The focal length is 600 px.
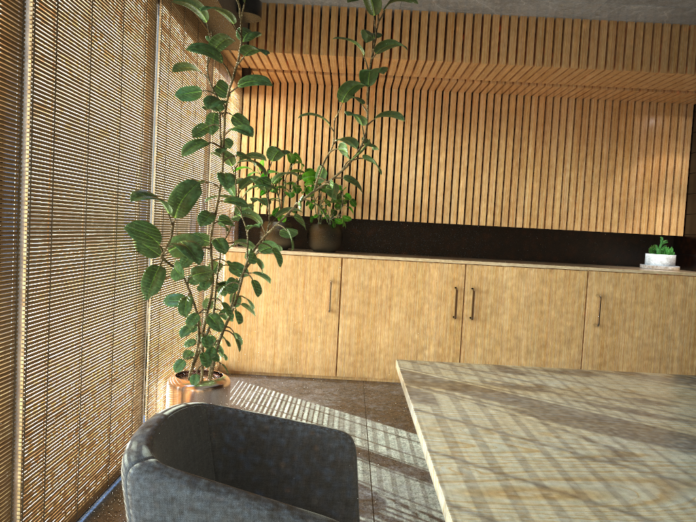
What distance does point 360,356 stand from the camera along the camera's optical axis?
6060 millimetres

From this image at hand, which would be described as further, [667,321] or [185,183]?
[667,321]

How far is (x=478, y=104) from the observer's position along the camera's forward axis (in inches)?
257

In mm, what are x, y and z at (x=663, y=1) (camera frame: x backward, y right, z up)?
(-4870, 2545, 2101)

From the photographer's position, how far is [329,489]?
2.02 metres

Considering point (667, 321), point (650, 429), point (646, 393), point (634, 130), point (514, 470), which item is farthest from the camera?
point (634, 130)

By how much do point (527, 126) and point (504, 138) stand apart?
274mm

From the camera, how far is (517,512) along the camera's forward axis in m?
1.30

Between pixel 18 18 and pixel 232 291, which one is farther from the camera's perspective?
pixel 232 291

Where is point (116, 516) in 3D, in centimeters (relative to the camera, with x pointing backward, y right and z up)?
(-307, -118, -130)

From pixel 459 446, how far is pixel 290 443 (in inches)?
24.0

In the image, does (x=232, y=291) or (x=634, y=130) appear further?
(x=634, y=130)

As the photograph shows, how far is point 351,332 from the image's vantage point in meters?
6.05

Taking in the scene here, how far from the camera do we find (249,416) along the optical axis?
2008mm

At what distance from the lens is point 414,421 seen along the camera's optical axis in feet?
6.50

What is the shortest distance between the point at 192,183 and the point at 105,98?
63 centimetres

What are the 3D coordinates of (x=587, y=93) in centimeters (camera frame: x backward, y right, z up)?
(-626, 249, 174)

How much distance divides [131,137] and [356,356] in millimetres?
3409

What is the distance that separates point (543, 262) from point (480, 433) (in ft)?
17.4

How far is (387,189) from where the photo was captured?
6574mm

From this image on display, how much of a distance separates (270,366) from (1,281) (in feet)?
13.2

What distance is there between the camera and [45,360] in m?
2.54

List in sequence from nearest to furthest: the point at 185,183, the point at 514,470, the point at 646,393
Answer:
the point at 514,470, the point at 646,393, the point at 185,183
